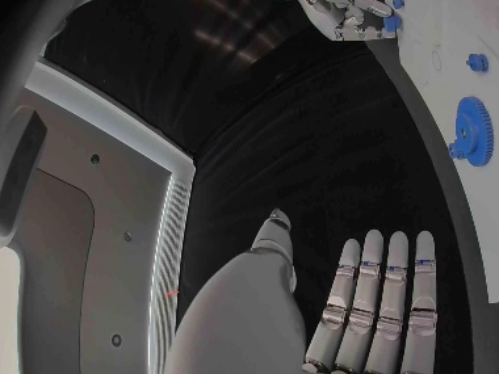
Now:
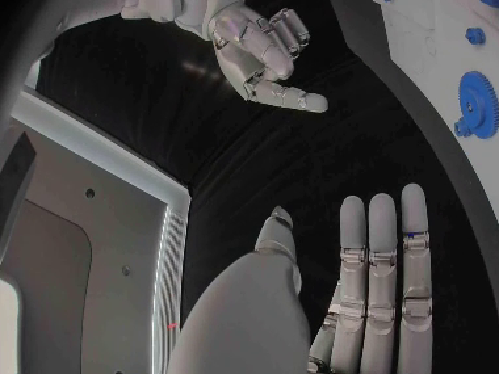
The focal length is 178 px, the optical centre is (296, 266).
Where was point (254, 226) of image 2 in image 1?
[257, 203]
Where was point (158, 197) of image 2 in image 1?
[162, 165]
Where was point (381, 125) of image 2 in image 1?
[388, 121]
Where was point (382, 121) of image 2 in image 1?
[390, 117]
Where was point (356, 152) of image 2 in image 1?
[360, 145]
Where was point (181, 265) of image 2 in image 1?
[183, 235]
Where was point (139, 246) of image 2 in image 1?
[142, 213]
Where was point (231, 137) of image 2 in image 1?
[239, 111]
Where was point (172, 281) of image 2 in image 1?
[173, 250]
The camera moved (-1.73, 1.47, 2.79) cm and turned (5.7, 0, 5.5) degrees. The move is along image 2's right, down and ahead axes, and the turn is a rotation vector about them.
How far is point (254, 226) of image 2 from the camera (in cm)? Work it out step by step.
In image 1: (257, 203)
Lens distortion: too large to triangulate
Estimated depth ≈ 86.8 cm
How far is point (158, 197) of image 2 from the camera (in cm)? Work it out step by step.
In image 1: (162, 165)
Lens distortion: too large to triangulate
Estimated depth ≈ 122.4 cm
